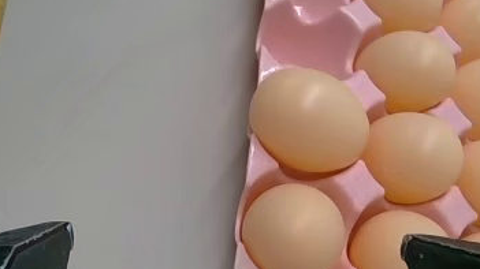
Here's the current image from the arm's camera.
> Is the smooth light orange-tan oval egg at 410,64's width under 5 centimetres?
yes
> What's the z-distance of the smooth light orange-tan oval egg at 410,64 from the camera (centimeters)? A rough figure will do. Reply in plain English.
The smooth light orange-tan oval egg at 410,64 is at a depth of 24 centimetres.
